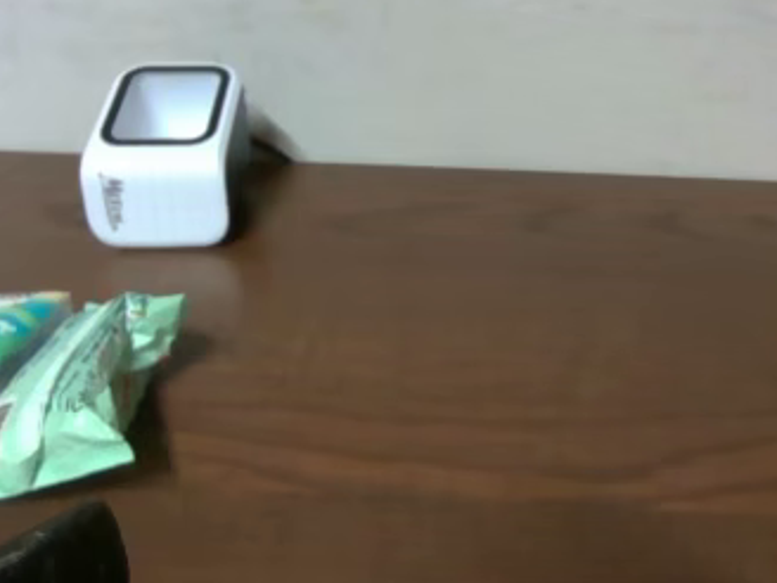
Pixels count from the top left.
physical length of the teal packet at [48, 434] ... 10 cm.
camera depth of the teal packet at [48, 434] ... 30 cm.
